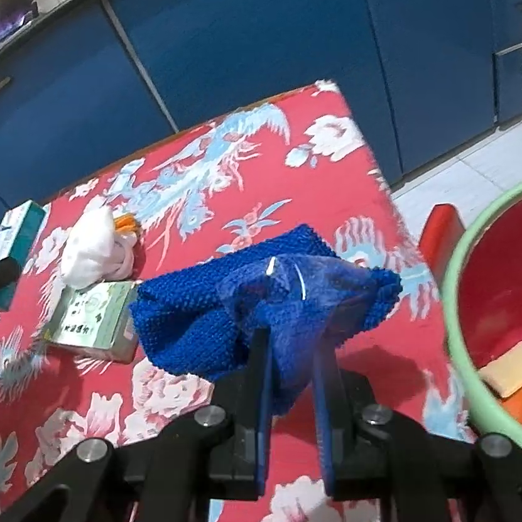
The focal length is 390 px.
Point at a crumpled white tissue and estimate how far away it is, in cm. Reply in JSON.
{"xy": [91, 250], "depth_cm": 26.9}
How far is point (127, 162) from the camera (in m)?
0.47
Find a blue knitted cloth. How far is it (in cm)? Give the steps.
Pixel: (232, 323)
Edge pixels: (247, 247), (299, 393)
Apparent size = sqrt((299 - 247)**2 + (393 - 247)**2) = 155 px
Real size ~ 5.1 cm
Distance = focal length * real size / apparent size = 390 * 5.1 / 155 = 12.8 cm
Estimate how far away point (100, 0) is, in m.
0.49
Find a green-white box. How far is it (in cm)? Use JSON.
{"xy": [94, 323], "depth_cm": 25.0}
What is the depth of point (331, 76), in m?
0.76
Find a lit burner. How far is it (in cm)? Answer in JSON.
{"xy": [2, 33], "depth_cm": 58.3}
